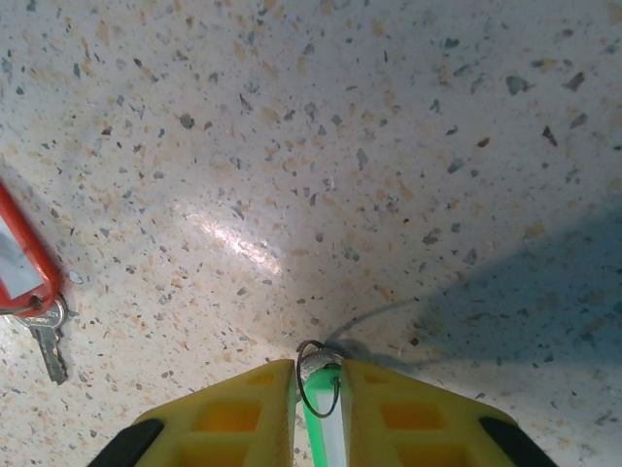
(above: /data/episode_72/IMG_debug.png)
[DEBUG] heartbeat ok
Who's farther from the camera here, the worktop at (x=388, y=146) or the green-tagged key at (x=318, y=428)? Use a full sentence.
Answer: Depth comparison of the worktop at (x=388, y=146) and the green-tagged key at (x=318, y=428): the farther is the green-tagged key.
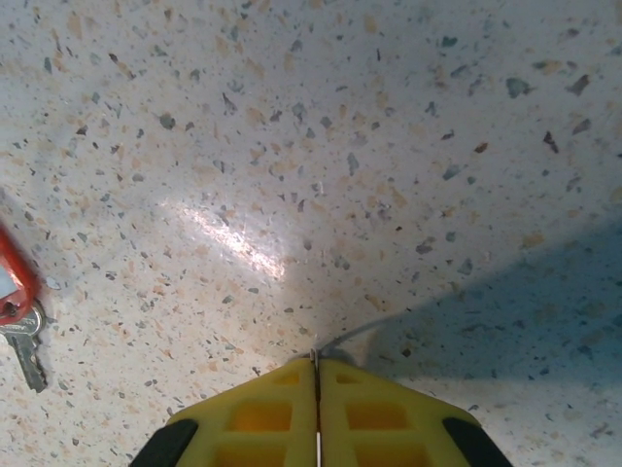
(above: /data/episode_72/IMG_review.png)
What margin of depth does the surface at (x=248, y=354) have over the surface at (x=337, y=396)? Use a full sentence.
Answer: Subtracting the depth of the surface at (x=337, y=396) from that of the surface at (x=248, y=354) gives 3.1 centimeters.
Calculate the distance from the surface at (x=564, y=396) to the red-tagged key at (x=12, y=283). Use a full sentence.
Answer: A straight line from the surface at (x=564, y=396) to the red-tagged key at (x=12, y=283) would be 14.8 centimeters long.
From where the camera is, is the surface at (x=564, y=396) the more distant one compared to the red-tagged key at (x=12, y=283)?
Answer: no
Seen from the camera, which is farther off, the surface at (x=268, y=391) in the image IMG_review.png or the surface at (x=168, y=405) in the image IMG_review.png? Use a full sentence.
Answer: Looking at the surface at (x=268, y=391) in the image IMG_review.png and the surface at (x=168, y=405) in the image IMG_review.png, the one further back is the surface at (x=168, y=405) in the image IMG_review.png.
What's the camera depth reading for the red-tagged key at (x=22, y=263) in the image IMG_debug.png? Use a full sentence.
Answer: Looking through the camera, the red-tagged key at (x=22, y=263) in the image IMG_debug.png is about 11.3 centimeters away.
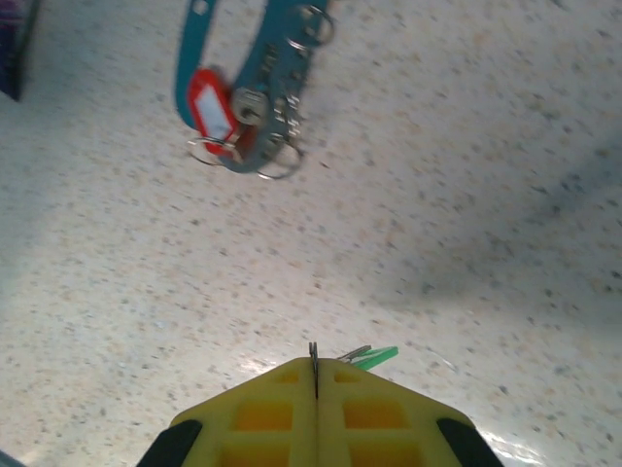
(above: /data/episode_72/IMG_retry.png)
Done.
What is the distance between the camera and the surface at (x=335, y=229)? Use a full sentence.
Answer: The surface at (x=335, y=229) is at a depth of 17.1 centimeters.
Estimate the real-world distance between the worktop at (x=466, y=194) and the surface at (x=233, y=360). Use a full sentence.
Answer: The surface at (x=233, y=360) lies at a distance from the worktop at (x=466, y=194) of about 13.5 centimeters.
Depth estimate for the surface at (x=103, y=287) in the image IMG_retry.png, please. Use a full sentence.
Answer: Seen from the camera, the surface at (x=103, y=287) in the image IMG_retry.png lies at a depth of 23.2 centimeters.
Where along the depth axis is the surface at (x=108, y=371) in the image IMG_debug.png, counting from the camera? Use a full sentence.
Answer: The surface at (x=108, y=371) in the image IMG_debug.png lies at roughly 12.4 centimeters from the camera.
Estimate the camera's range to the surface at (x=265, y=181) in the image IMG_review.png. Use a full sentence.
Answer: Along the camera's viewing axis, the surface at (x=265, y=181) in the image IMG_review.png is 8.4 centimeters out.
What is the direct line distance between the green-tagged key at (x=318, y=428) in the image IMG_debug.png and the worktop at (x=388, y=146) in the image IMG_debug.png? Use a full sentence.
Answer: From the green-tagged key at (x=318, y=428) in the image IMG_debug.png to the worktop at (x=388, y=146) in the image IMG_debug.png it is 8.1 centimeters.
